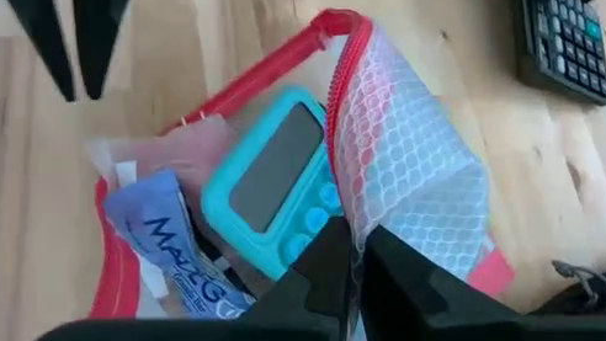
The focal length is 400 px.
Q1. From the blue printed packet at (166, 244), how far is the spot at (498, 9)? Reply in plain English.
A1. Estimated: 37.4 cm.

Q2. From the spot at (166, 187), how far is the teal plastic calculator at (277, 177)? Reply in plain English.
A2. Estimated: 6.0 cm.

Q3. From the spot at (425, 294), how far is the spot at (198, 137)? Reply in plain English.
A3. Estimated: 19.1 cm.

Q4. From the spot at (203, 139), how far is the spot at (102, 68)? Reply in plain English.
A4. Estimated: 7.1 cm.

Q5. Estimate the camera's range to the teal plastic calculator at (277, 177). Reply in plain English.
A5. About 22.9 cm from the camera.

